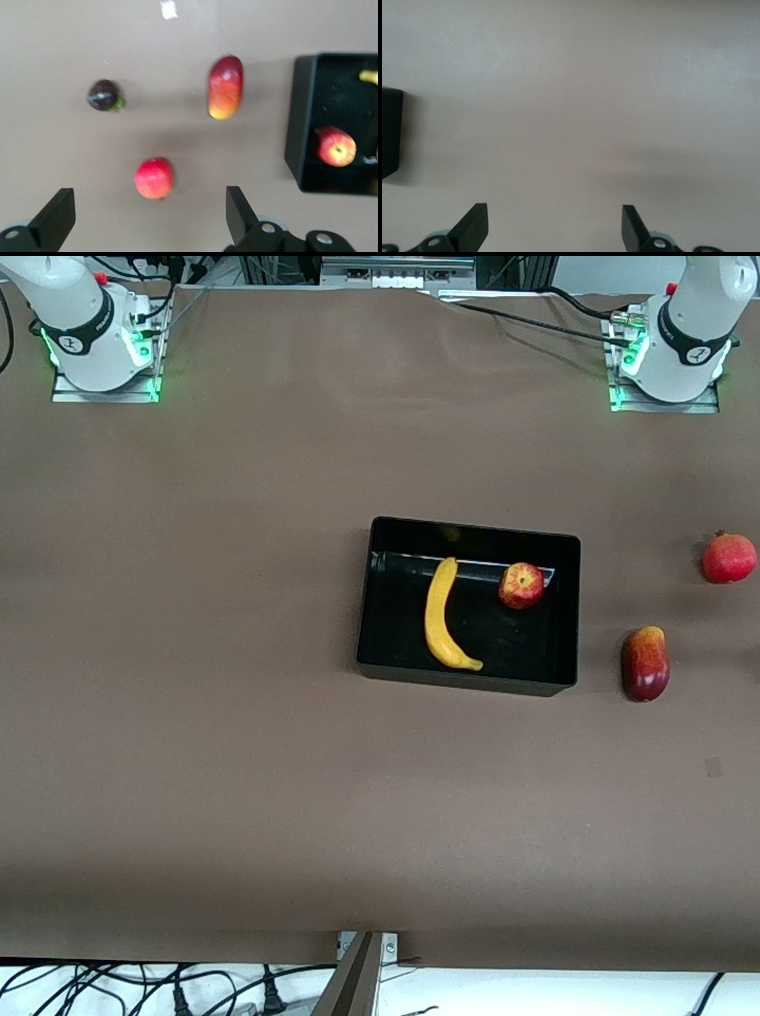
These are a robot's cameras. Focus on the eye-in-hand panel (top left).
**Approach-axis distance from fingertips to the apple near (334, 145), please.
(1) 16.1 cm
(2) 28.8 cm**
2

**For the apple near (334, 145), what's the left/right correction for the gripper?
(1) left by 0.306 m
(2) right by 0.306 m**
2

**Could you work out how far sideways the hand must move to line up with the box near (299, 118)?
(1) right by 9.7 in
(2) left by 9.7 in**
1

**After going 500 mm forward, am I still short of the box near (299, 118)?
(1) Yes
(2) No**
2

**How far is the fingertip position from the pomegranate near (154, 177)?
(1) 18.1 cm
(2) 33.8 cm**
2

